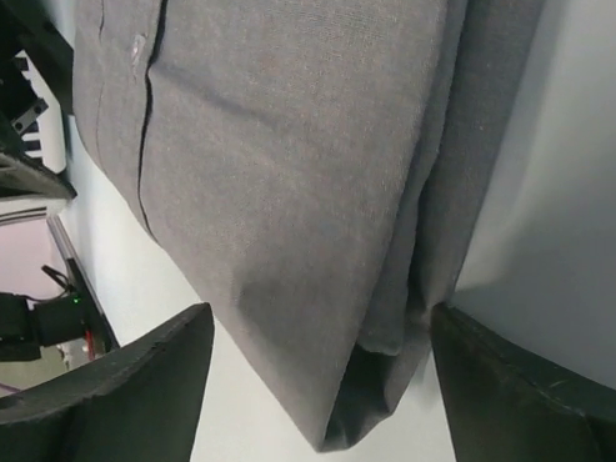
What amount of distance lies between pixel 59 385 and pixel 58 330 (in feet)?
2.083

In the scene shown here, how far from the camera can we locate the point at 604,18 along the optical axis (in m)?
0.106

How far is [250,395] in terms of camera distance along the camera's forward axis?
30.1cm

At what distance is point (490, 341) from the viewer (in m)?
0.109

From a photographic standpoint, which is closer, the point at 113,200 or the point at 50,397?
the point at 50,397

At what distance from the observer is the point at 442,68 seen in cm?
11.7

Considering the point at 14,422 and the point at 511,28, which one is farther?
the point at 511,28

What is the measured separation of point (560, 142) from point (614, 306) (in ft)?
0.135

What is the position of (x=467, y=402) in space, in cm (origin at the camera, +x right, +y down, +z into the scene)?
(3.9, 4.1, 11.5)

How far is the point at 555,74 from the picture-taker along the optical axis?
0.379 feet

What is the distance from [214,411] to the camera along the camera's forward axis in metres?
0.362

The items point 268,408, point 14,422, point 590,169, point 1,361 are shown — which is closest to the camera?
point 14,422

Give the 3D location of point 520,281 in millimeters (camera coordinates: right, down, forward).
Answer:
(58, 14, 132)

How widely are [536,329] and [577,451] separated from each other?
0.236ft

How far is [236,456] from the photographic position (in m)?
0.341

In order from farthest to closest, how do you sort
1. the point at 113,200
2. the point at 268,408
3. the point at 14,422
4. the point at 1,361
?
1. the point at 1,361
2. the point at 113,200
3. the point at 268,408
4. the point at 14,422

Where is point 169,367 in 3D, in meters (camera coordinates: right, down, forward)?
(-0.031, 0.031, 0.111)

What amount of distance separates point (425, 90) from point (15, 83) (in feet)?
1.134

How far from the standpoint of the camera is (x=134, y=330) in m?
0.513

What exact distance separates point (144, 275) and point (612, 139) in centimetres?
40.3

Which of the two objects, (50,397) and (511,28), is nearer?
(50,397)

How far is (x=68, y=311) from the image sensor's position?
0.659 metres

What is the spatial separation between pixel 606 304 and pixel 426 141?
2.32 inches
